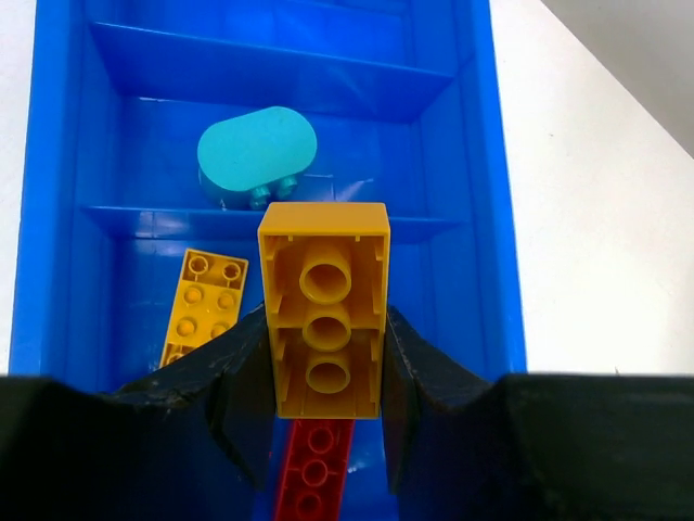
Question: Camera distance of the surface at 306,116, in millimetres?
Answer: Approximately 263 millimetres

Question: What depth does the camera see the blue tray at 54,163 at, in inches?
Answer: Approximately 5.8 inches

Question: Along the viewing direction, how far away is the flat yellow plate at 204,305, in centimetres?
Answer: Approximately 21.0 centimetres

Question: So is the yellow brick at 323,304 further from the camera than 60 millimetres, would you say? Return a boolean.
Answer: True

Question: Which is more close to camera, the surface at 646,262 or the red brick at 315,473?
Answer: The red brick at 315,473

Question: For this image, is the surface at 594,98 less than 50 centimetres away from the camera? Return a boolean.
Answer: True

